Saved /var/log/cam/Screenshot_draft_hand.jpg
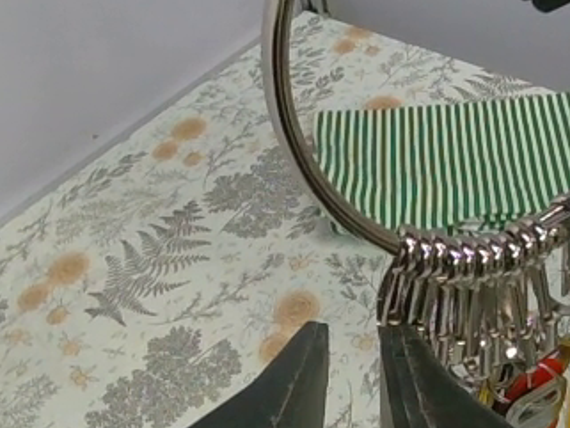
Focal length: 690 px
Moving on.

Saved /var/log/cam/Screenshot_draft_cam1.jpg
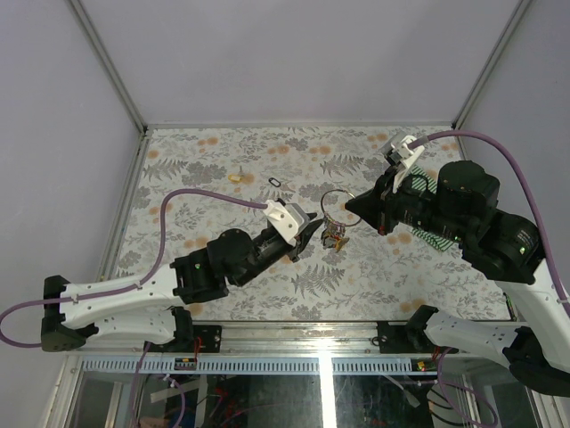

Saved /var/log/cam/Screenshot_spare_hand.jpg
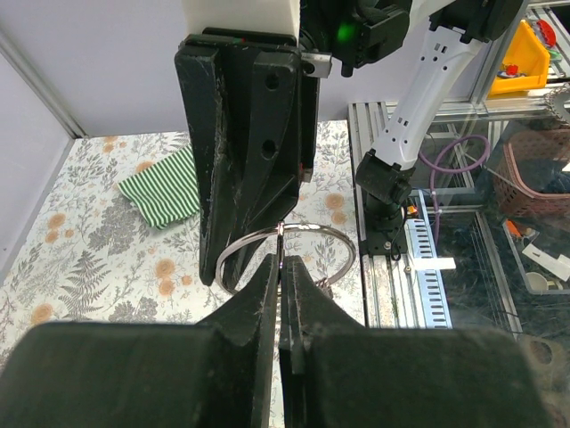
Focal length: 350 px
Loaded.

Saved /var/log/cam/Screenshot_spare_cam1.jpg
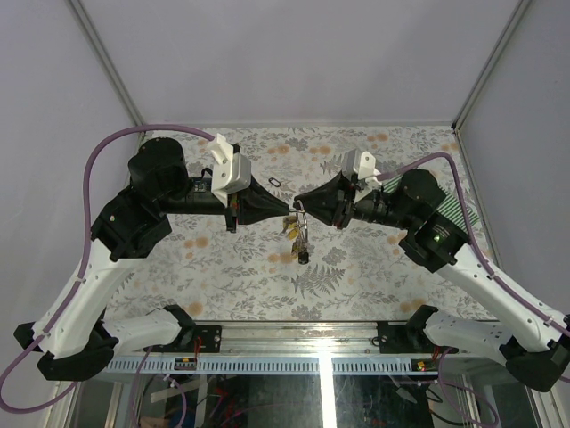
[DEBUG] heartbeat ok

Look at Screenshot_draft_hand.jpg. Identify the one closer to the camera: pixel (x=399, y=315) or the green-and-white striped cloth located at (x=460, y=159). Pixel (x=399, y=315)
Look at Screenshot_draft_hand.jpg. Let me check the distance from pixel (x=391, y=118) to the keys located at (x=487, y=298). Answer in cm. 60.7 cm
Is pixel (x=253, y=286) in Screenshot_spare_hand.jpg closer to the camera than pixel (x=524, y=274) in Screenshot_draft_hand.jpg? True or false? True
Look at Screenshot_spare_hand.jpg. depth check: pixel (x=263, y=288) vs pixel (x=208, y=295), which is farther Pixel (x=208, y=295)
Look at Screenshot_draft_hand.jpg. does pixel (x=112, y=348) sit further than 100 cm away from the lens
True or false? False
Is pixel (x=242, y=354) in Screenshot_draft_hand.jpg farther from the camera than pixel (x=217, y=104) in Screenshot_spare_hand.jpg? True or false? True
